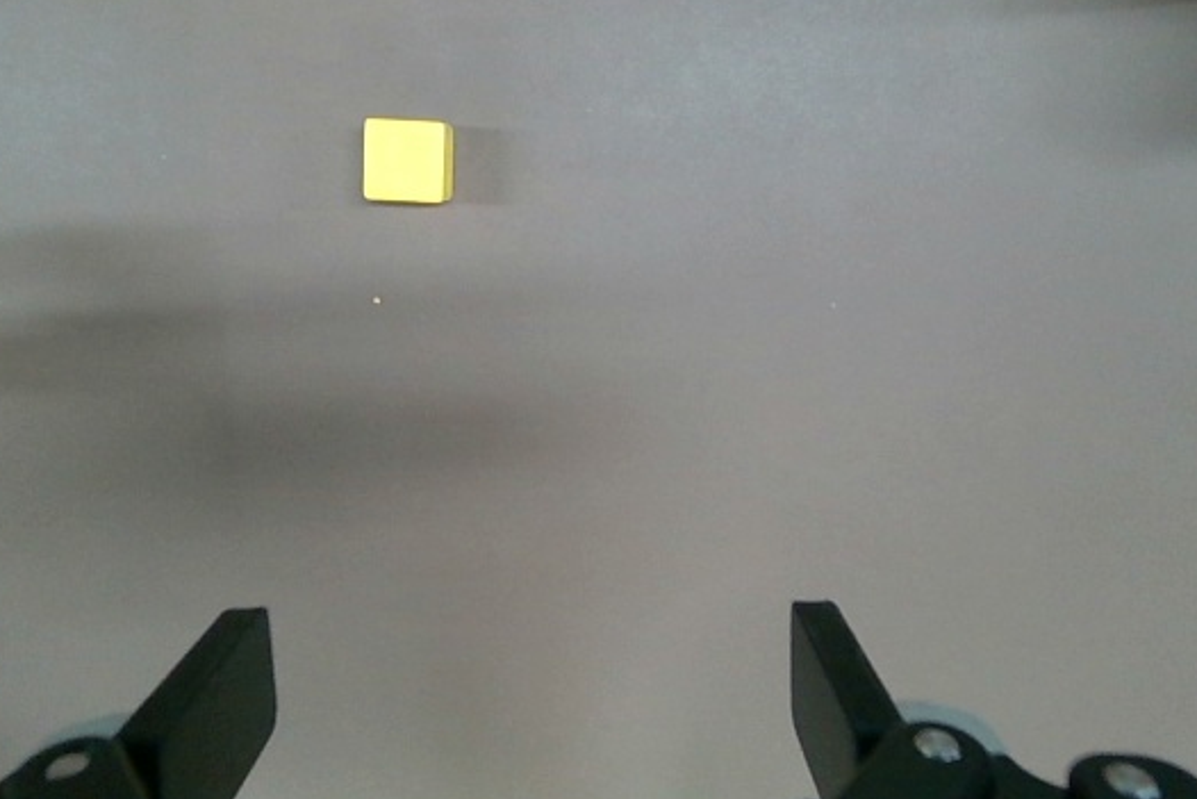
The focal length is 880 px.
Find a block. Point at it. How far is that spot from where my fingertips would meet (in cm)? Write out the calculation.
Where the fingertips would meet: at (532, 620), depth ≈ 16.4 cm
Block: at (406, 160), depth ≈ 54.1 cm
Forward = object depth − fingertip depth = 54.1 − 16.4 = 37.7 cm
Right of the fingertips ≈ -10.2 cm
Down from the fingertips ≈ -14.5 cm
Total distance = √(forward² + right² + down²) = √(37.7² + (-10.2)² + (-14.5)²) = 41.7 cm
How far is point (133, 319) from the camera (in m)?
0.607
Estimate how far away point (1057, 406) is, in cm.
60.2
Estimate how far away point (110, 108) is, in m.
0.585
